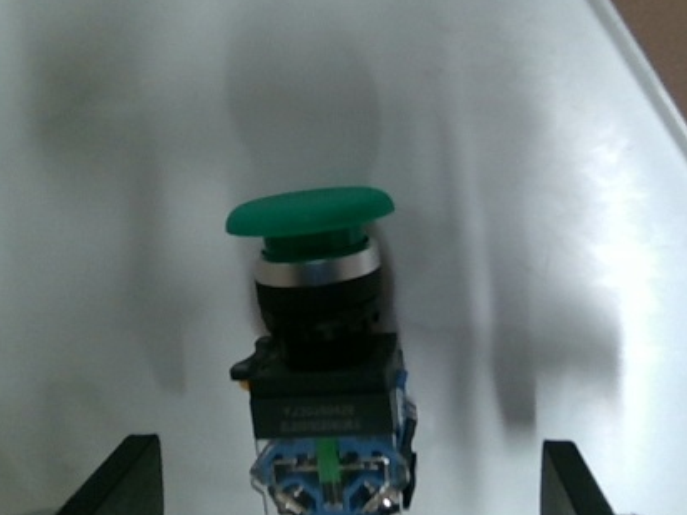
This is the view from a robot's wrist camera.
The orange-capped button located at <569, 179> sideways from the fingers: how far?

Orange-capped button not found.

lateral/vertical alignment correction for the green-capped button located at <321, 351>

Left 0.7 cm; up 3.1 cm.

